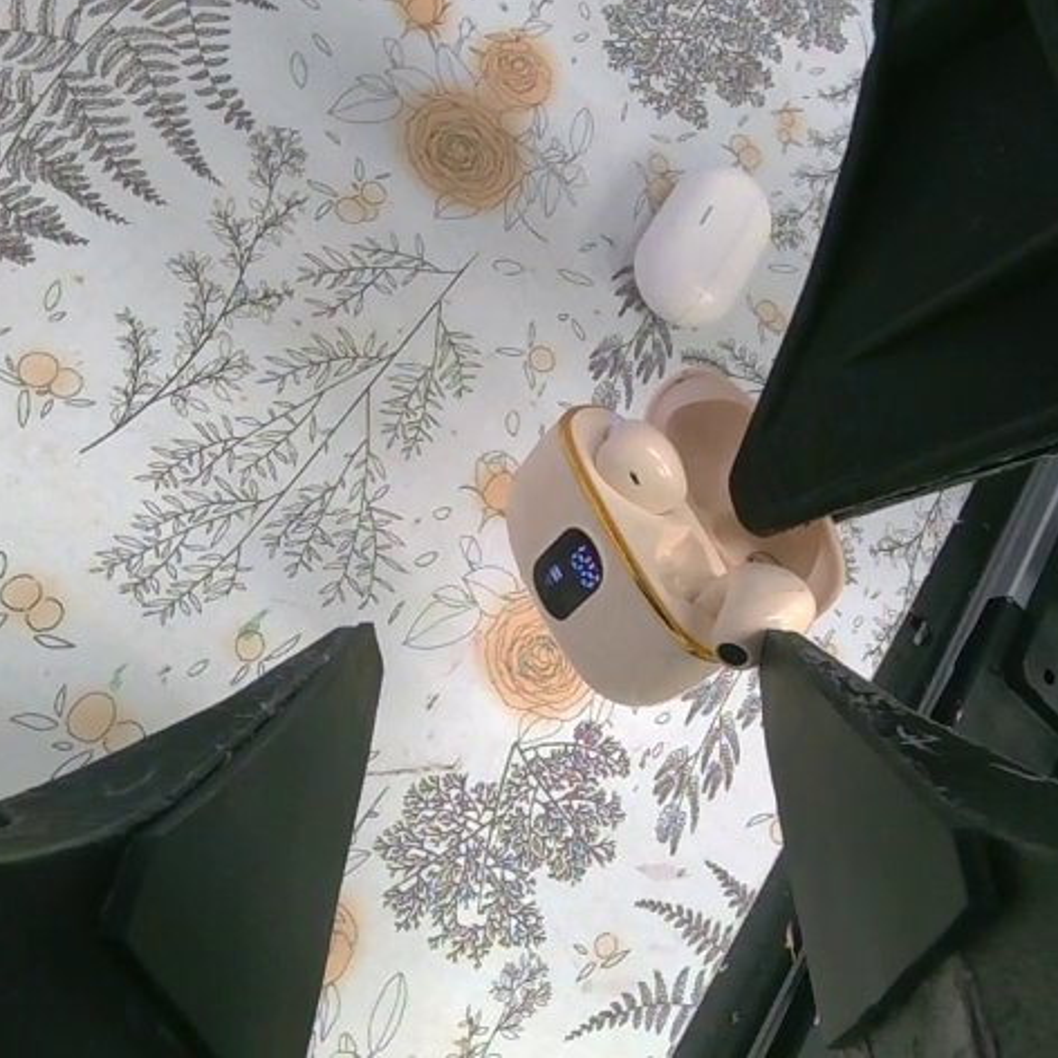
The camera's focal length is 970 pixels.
Question: Any idea how wide the small pale earbud near (635,458) is? Give it in mm. A rough figure will do. Leave out the unit.
Answer: 17

Question: Along the viewing direction, how far away is the charging case near (617,563)? Give it in mm. A rough figure will do. Leave out the unit.
Answer: 161

